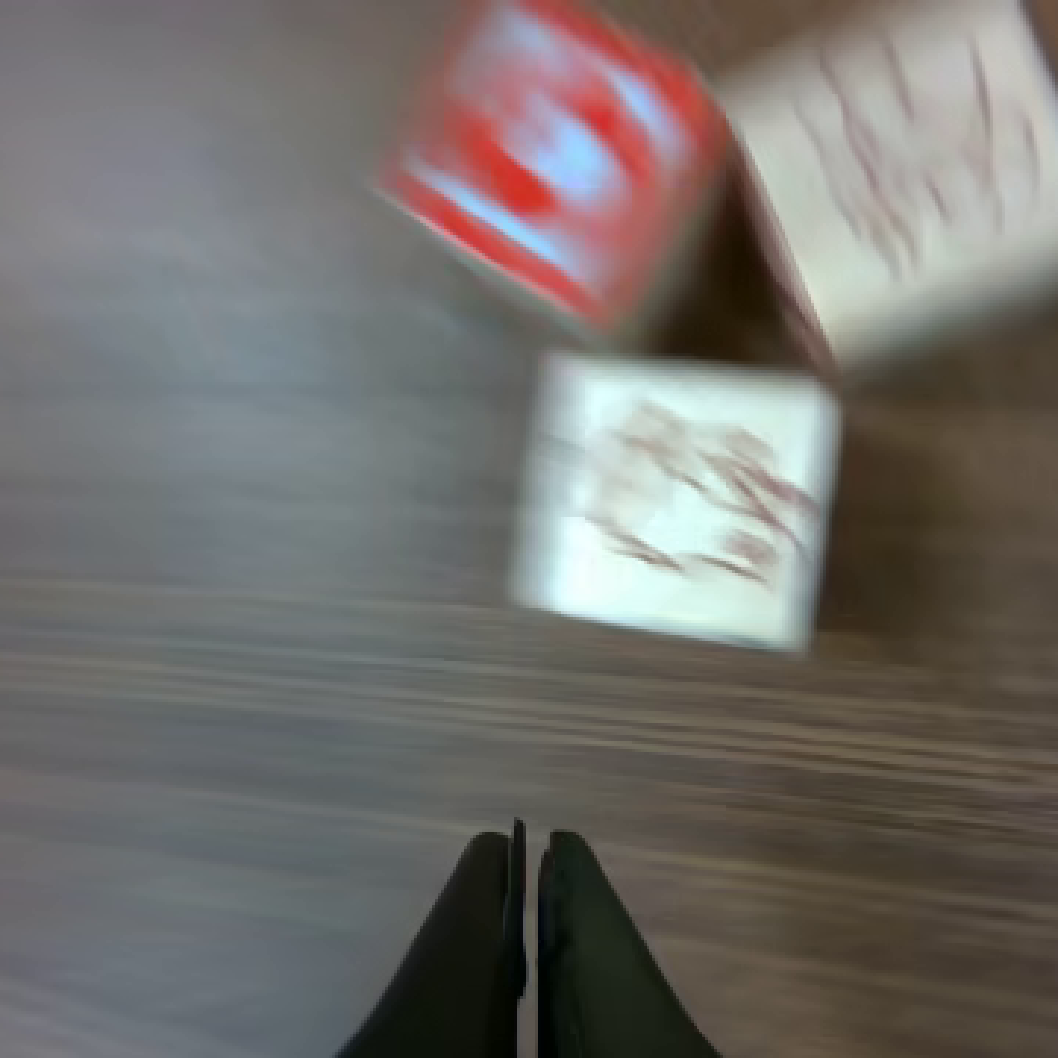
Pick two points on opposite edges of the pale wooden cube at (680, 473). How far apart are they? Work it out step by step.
Actual span ≈ 3.1 cm
Edge pixels: (661, 629), (694, 367)
Apparent span = √((694 - 661)² + (629 - 367)²) = 264 px
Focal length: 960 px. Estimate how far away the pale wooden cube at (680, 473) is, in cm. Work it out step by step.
Distance = focal length × actual span / apparent span = 960 × 3.1 / 264 = 11.3 cm
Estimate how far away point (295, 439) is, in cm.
16.1
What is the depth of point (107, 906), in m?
0.172
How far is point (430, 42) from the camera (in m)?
0.154
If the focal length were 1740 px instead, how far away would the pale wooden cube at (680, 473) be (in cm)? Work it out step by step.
Distance = focal length × actual span / apparent span = 1740 × 3.1 / 264 = 20.4 cm
